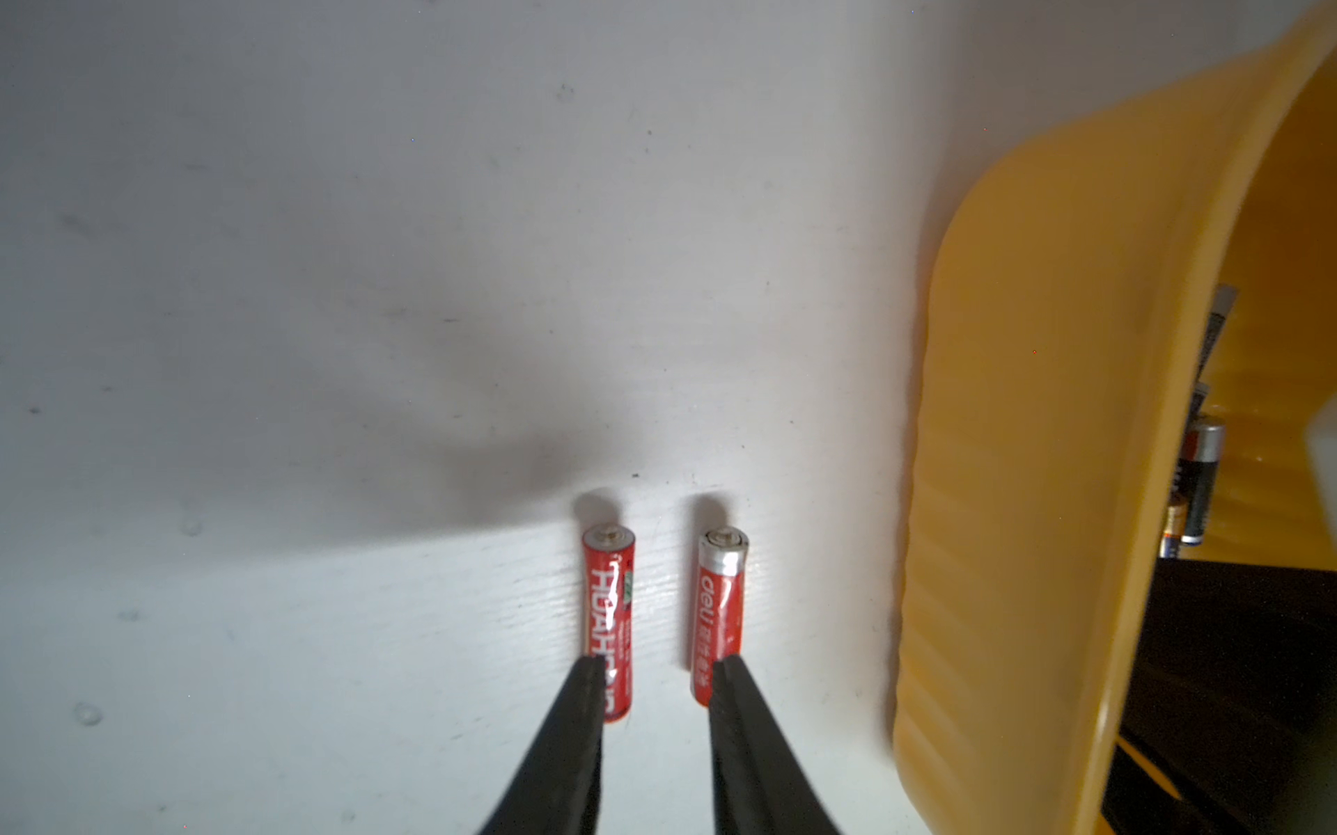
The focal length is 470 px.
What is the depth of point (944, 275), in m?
0.125
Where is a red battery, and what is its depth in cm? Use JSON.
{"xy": [610, 543], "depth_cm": 11.4}
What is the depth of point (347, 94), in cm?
8.8
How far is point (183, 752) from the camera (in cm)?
10.5
